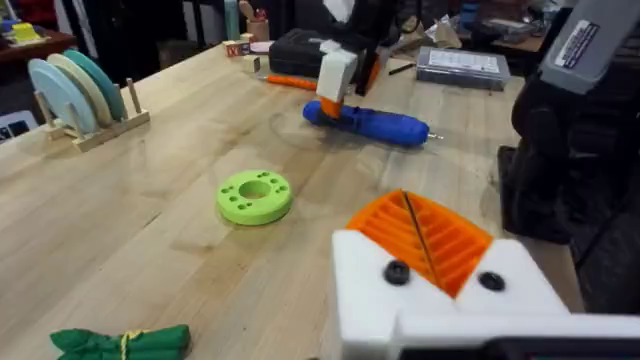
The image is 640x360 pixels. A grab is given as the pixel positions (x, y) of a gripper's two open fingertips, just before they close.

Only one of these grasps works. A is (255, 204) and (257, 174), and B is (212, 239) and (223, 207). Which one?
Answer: A

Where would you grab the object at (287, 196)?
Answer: [[248, 231], [295, 191]]

